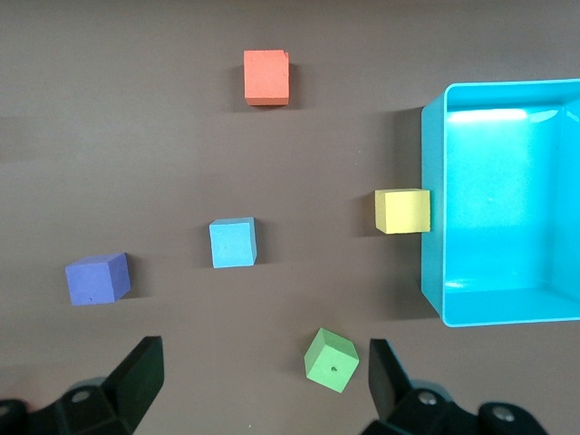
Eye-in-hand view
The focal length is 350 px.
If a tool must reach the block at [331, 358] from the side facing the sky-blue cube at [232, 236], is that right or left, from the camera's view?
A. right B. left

B

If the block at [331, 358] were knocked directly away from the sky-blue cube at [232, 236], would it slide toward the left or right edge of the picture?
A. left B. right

B

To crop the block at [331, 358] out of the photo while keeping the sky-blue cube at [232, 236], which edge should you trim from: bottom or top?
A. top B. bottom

B

